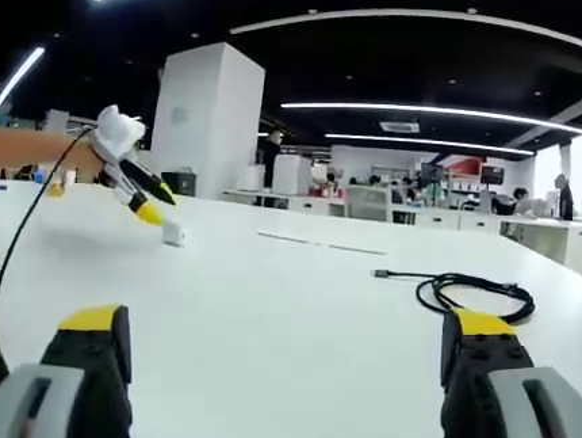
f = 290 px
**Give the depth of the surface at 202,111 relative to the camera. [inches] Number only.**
124.5

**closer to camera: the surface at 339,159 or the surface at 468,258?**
surface at 468,258

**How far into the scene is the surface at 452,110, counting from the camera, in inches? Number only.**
169.7

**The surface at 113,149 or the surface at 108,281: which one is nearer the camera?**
surface at 108,281

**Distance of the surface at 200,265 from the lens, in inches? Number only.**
15.5

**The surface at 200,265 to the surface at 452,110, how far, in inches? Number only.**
210.9

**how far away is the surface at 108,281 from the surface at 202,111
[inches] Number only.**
130.3

